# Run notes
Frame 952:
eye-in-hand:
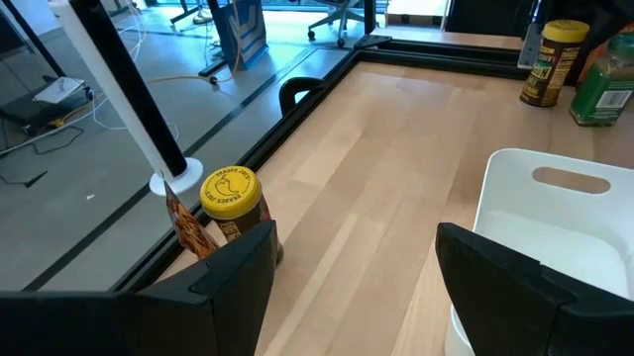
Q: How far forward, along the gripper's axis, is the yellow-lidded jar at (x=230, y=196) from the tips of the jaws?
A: 13.8 cm.
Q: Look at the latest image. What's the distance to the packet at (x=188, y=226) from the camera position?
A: 24.6 cm.
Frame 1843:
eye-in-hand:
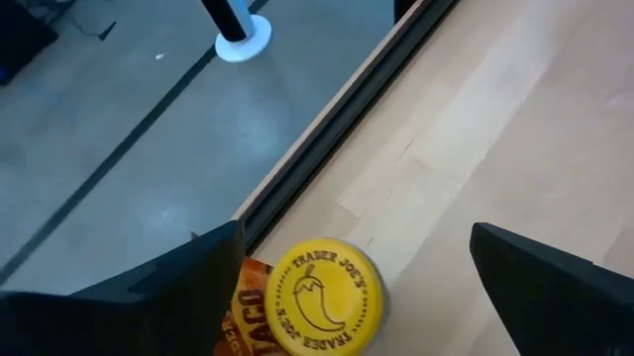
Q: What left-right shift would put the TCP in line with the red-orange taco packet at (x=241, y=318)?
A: 4.5 cm to the left.
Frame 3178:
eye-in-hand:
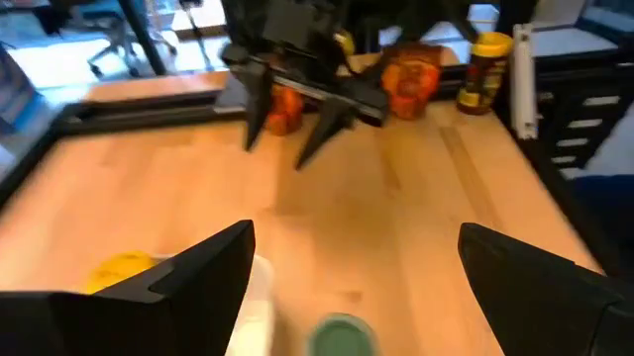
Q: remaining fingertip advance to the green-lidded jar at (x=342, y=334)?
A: 4.5 cm.
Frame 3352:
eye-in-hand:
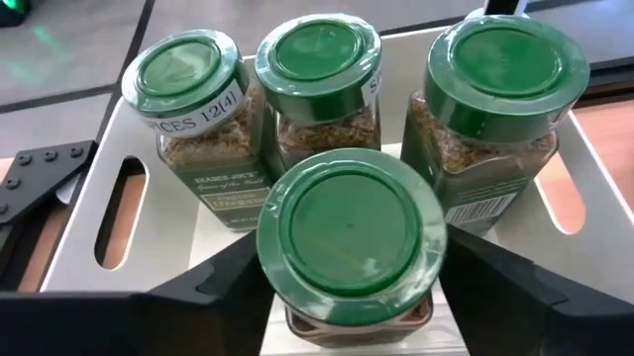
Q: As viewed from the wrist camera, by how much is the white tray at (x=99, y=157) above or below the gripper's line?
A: 1.6 cm up.
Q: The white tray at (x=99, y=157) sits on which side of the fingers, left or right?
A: Left.
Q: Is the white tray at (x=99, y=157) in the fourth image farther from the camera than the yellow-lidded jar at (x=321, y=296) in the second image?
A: Yes.
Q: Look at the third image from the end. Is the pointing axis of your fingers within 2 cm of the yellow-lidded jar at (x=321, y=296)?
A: No.
